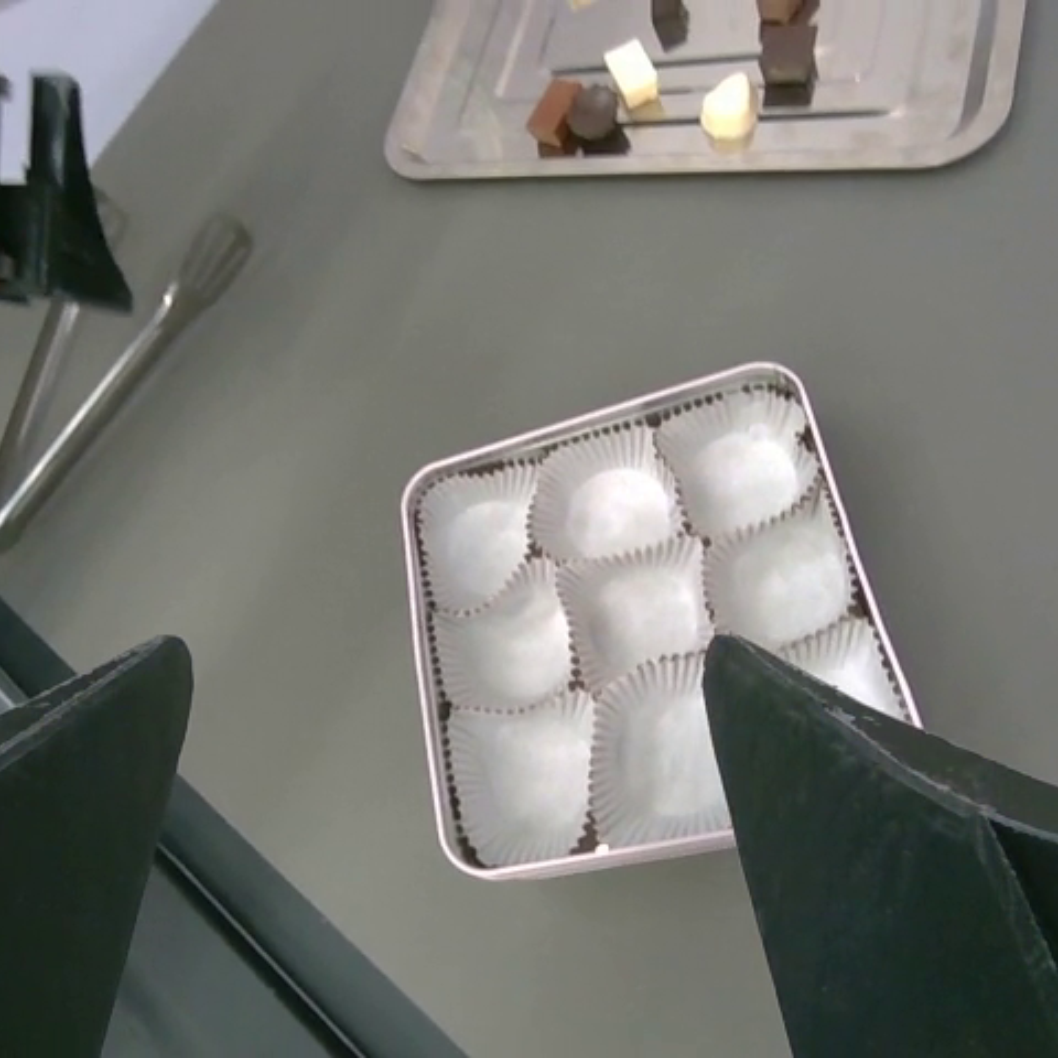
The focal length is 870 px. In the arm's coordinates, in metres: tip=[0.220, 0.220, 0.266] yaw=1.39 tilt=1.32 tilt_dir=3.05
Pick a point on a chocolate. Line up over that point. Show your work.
Chocolate: pixel (547, 126)
Where the gripper would land: (658, 813)
Gap right in the image: about -0.024 m
Gap up in the image: about 0.381 m
Image right, in the arm's axes = (cos(yaw), sin(yaw)) = (cos(1.39), sin(1.39)) = (0.180, 0.984)
Image up, in the arm's axes = (-sin(yaw), cos(yaw)) = (-0.984, 0.180)
Move = gap right * image right + gap up * image up = -0.024 * (0.180, 0.984) + 0.381 * (-0.984, 0.180) = (-0.379, 0.045) m
New position = tip + move = (0.220, 0.220) + (-0.379, 0.045) = (-0.159, 0.265) m
Distance to move = sqrt((-0.379)^2 + 0.045^2) = 0.382 m
Lined up before the move (within 0.02 m)? 0.382 >= 0.02, so no
